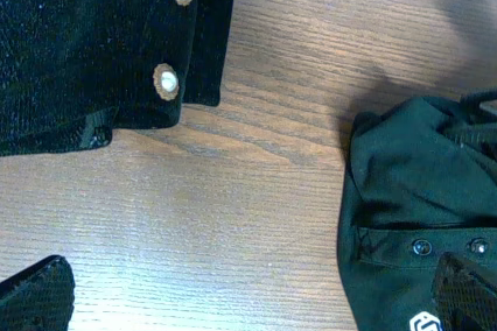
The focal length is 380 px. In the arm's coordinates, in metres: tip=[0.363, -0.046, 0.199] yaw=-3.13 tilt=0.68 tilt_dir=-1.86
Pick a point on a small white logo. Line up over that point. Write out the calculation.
Small white logo: pixel (425, 325)
Going straight down, the gripper lands at: (181, 230)
Error right in the image ≈ 0.186 m
Error up in the image ≈ -0.072 m
Image right, in the arm's axes = (cos(yaw), sin(yaw)) = (cos(-3.13), sin(-3.13)) = (-1.000, -0.012)
Image up, in the arm's axes = (-sin(yaw), cos(yaw)) = (0.012, -1.000)
Move = error right × image right + error up × image up = 0.186 × (-1.000, -0.012) + (-0.072) × (0.012, -1.000) = (-0.187, 0.070) m
Goal = tip + move = (0.363, -0.046) + (-0.187, 0.070) = (0.176, 0.024) m
Length of the move = √((-0.187)² + 0.070²) = 0.200 m
Lined up to begin with (within 0.02 m)? 0.200 ≥ 0.02, so no
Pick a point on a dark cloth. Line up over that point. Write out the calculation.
Dark cloth: pixel (431, 192)
Going straight down, the gripper lands at: (181, 230)
Error right in the image ≈ 0.181 m
Error up in the image ≈ 0.030 m
Image right, in the arm's axes = (cos(yaw), sin(yaw)) = (cos(-3.13), sin(-3.13)) = (-1.000, -0.012)
Image up, in the arm's axes = (-sin(yaw), cos(yaw)) = (0.012, -1.000)
Move = error right × image right + error up × image up = 0.181 × (-1.000, -0.012) + 0.030 × (0.012, -1.000) = (-0.181, -0.032) m
Goal = tip + move = (0.363, -0.046) + (-0.181, -0.032) = (0.182, -0.078) m
Length of the move = √((-0.181)² + (-0.032)²) = 0.184 m
Lined up to begin with (within 0.02 m)? 0.184 ≥ 0.02, so no
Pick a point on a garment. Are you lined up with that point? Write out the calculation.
Garment: pixel (41, 26)
Going straight down, the gripper lands at: (181, 230)
Error right in the image ≈ -0.100 m
Error up in the image ≈ 0.134 m
Image right, in the arm's axes = (cos(yaw), sin(yaw)) = (cos(-3.13), sin(-3.13)) = (-1.000, -0.012)
Image up, in the arm's axes = (-sin(yaw), cos(yaw)) = (0.012, -1.000)
Move = error right × image right + error up × image up = -0.100 × (-1.000, -0.012) + 0.134 × (0.012, -1.000) = (0.102, -0.133) m
Goal = tip + move = (0.363, -0.046) + (0.102, -0.133) = (0.465, -0.179) m
Length of the move = √(0.102² + (-0.133)²) = 0.168 m
Lined up (within 0.02 m)? 0.168 ≥ 0.02, so no
